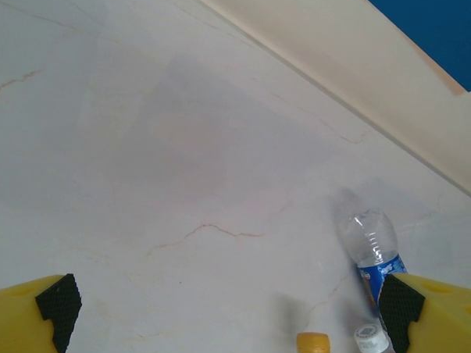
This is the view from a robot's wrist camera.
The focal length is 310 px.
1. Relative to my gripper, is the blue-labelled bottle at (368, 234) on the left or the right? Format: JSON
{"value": "right"}
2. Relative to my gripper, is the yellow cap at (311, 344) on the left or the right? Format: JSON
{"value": "right"}
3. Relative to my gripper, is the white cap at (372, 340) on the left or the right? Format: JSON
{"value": "right"}
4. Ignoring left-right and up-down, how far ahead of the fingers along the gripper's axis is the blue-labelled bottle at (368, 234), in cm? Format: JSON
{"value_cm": 23}
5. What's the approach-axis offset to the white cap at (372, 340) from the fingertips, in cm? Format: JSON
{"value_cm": 14}
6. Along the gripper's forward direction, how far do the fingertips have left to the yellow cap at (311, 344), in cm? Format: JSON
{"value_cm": 11}
